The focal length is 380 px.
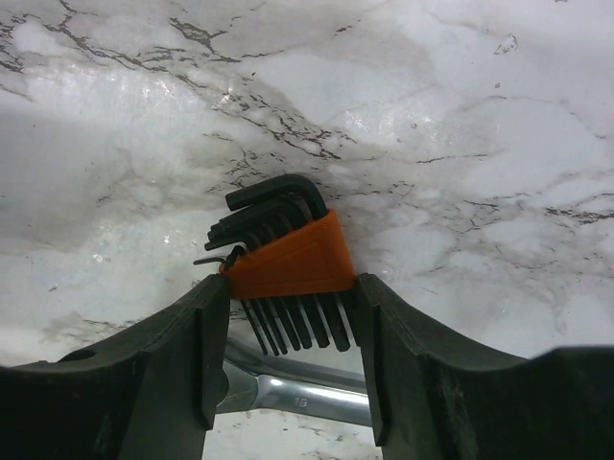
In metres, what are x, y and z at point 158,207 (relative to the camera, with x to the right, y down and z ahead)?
(-0.057, -0.009, 0.142)

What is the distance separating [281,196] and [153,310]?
0.074m

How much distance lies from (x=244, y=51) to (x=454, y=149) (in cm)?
8.1

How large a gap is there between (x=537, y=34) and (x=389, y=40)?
4.9 cm

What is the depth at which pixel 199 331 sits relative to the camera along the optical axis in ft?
0.338

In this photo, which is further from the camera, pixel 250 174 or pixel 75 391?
pixel 250 174

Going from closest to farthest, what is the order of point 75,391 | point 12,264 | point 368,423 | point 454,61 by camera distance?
1. point 75,391
2. point 454,61
3. point 12,264
4. point 368,423

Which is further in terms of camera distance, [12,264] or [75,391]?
[12,264]

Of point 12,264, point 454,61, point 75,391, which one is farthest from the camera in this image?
point 12,264

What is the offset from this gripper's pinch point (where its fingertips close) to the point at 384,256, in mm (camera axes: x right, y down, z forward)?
(36, -10, 1)

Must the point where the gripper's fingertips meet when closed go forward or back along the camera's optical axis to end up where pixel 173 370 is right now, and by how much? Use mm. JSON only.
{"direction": "back", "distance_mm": 64}

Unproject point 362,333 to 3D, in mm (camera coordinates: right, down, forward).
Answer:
(20, 38, 141)

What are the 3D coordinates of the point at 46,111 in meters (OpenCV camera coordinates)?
(-0.092, -0.042, 0.130)

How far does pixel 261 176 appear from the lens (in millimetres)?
139

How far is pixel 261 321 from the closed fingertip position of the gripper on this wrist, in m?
0.024

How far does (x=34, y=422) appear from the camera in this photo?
0.155 ft

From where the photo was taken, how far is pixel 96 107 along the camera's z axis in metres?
0.130

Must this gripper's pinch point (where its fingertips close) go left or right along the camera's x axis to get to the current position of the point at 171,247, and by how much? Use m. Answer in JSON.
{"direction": "left", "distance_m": 0.048}

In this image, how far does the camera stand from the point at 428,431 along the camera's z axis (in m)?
0.065

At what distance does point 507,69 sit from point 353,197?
0.224 feet

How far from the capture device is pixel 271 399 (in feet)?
0.547

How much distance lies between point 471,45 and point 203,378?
5.34 inches

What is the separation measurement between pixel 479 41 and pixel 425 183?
0.164ft

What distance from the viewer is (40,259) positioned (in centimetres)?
14.9

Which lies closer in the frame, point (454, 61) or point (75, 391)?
point (75, 391)

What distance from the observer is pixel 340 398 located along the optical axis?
171 mm

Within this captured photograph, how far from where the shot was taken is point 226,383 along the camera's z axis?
15.8 centimetres
